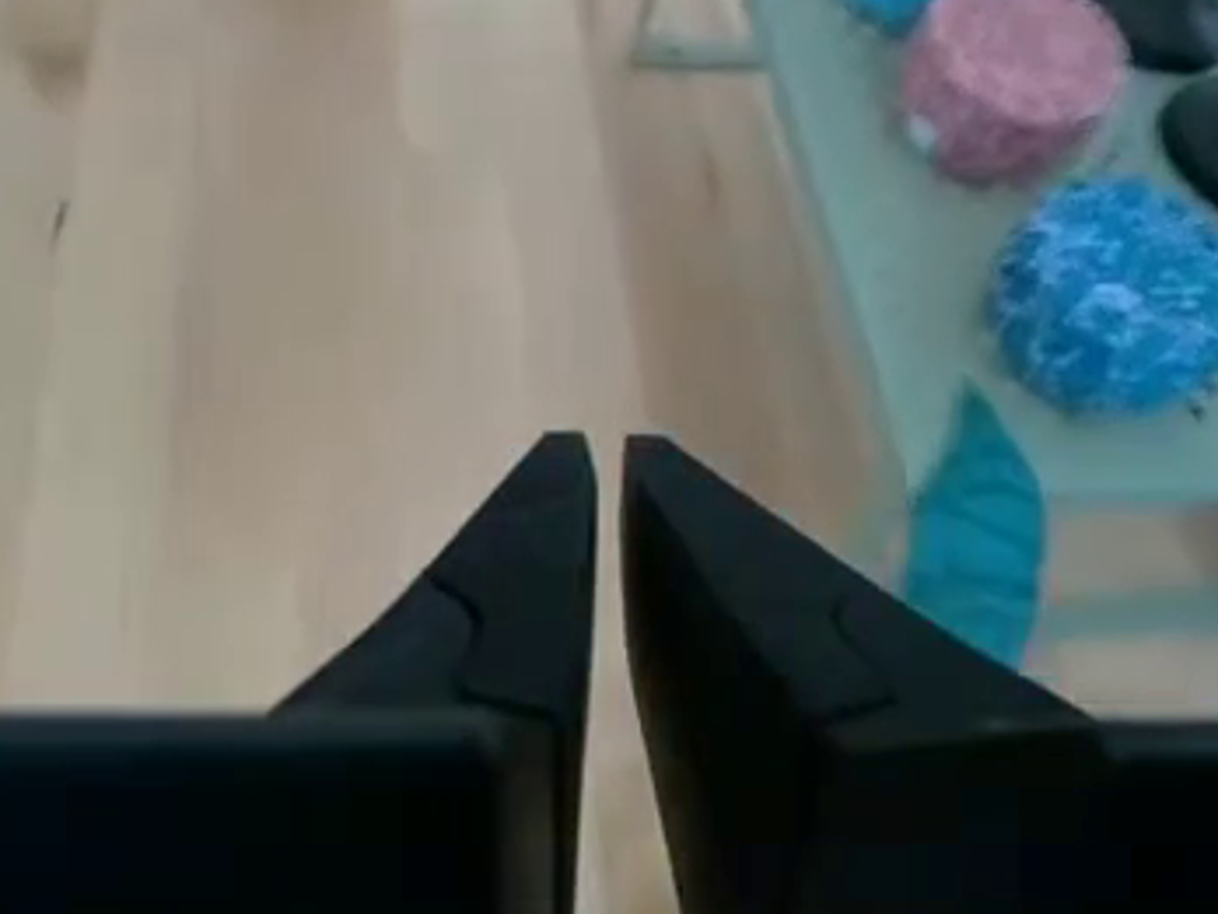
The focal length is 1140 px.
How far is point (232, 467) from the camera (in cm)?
41.6
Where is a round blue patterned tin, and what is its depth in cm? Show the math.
Position in the image: (1125, 302)
Edge pixels: (1026, 221), (1205, 383)
Apparent span = √((1205 − 1026)² + (383 − 221)²) = 241 px
Physical span ≈ 5.9 cm
Depth = focal length × physical span / apparent span = 1140 × 5.9 / 241 = 27.9 cm
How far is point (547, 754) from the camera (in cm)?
5.8
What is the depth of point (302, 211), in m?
0.486
